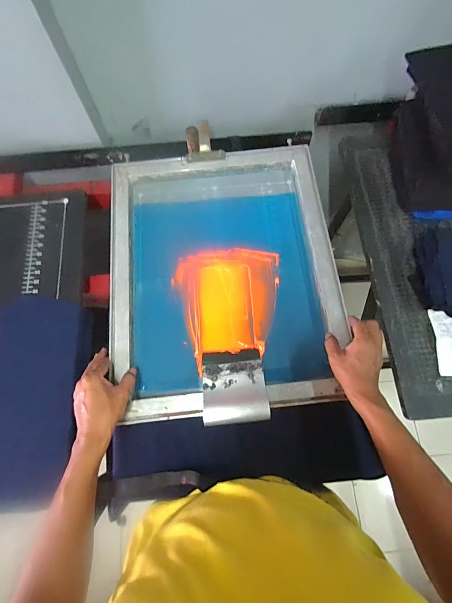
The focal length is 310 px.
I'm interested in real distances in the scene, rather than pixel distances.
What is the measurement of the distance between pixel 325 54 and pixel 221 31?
0.219 meters

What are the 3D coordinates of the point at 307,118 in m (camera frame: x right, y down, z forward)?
(0.190, -0.427, 0.730)

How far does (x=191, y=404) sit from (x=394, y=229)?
513mm

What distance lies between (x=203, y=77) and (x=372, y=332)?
2.130ft

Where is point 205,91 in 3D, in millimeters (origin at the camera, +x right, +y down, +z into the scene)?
(-47, -480, 714)

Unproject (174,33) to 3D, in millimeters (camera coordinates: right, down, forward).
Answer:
(-105, -550, 641)

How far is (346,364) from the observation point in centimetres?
47.7

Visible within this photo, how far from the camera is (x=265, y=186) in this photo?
26.15 inches

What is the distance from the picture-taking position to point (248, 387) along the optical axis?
19.78 inches

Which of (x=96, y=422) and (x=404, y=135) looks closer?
(x=96, y=422)

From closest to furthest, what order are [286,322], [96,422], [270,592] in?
[270,592], [96,422], [286,322]

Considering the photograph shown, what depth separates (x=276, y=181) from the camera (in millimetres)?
666

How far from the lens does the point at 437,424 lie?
1.157 m

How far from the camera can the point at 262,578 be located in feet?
0.815

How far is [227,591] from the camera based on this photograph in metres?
0.238

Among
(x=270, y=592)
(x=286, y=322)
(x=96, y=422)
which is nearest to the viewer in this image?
(x=270, y=592)

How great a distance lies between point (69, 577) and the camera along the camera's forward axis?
14.45 inches

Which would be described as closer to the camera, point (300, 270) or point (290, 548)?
point (290, 548)

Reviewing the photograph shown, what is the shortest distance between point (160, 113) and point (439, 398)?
0.818 meters

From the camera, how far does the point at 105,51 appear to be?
2.097ft

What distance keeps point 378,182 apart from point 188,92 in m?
0.468

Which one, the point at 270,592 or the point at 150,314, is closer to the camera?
the point at 270,592

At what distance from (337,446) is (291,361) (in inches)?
6.00
